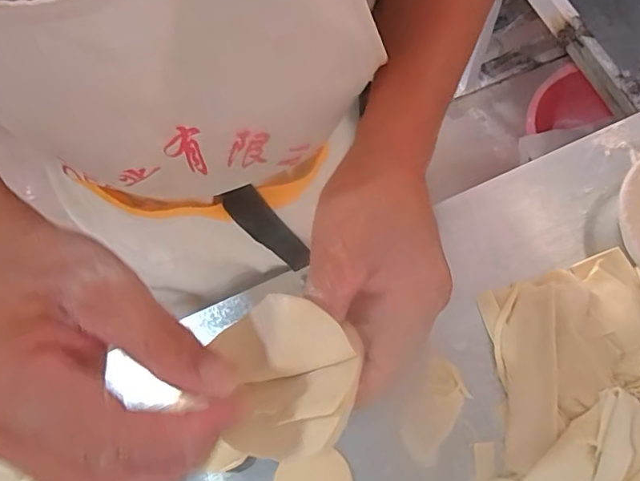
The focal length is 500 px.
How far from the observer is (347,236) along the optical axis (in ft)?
0.821

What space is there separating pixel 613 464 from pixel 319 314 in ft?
1.397

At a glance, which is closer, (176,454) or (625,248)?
(176,454)

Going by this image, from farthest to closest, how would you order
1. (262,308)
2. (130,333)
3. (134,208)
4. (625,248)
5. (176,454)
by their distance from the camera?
(625,248)
(134,208)
(262,308)
(130,333)
(176,454)

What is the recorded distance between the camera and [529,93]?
151.8 centimetres

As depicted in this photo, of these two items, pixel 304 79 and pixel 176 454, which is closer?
pixel 176 454

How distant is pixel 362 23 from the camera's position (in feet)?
0.813

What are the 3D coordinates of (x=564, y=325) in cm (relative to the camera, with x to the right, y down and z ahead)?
(27.1, 9.5, 51.8)

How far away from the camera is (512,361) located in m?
0.544

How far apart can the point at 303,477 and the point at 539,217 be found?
0.423 m

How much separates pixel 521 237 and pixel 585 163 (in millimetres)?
136

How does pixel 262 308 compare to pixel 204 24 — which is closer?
pixel 204 24

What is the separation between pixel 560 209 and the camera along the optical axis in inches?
24.10

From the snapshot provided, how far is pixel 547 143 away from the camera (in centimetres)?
121.2

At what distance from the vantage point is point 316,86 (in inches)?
11.31

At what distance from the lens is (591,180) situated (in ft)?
1.995

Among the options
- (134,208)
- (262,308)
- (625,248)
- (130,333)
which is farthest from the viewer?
(625,248)

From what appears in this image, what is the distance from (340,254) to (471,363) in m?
0.384

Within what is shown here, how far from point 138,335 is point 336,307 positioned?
9.2 cm

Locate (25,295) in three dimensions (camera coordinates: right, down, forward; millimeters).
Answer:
(-112, 21, 213)

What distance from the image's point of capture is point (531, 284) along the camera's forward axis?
1.884 ft

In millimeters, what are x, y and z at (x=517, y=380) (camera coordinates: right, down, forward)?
(225, 159, 538)

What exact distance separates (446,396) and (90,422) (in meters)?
0.451
